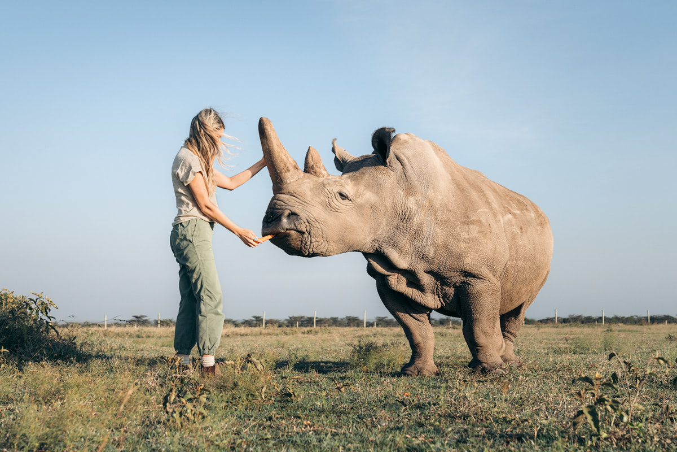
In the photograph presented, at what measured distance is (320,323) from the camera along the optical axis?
37281 millimetres

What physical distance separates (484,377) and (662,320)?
34.9 metres

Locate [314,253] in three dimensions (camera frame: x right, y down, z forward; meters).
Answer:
(-0.20, 0.23, 4.50)

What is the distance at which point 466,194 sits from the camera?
5.45 meters

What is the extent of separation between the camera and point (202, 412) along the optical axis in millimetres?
2939

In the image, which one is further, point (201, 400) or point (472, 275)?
point (472, 275)

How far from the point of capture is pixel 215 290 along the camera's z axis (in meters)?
4.63

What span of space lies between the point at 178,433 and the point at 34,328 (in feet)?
15.4

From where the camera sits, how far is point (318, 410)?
3.48m

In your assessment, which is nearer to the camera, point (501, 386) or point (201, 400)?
point (201, 400)

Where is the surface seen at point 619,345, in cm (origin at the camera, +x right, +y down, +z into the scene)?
(494, 210, 941)

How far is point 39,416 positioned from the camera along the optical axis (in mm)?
2789

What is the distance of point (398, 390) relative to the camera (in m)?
4.15

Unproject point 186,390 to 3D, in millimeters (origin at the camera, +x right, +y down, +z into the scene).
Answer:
(-1032, 1116, 3635)

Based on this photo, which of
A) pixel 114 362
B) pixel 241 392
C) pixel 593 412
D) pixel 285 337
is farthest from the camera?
pixel 285 337

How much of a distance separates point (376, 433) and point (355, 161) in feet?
10.3

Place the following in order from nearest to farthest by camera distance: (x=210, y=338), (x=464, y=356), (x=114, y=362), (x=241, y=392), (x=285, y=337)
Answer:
(x=241, y=392) < (x=210, y=338) < (x=114, y=362) < (x=464, y=356) < (x=285, y=337)

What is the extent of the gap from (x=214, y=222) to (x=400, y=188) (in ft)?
5.80

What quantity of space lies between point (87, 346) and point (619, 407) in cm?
687

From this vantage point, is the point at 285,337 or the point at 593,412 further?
the point at 285,337

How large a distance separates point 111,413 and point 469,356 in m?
5.30

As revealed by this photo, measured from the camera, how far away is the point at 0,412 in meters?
3.26

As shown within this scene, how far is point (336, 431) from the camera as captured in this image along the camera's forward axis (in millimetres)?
2936
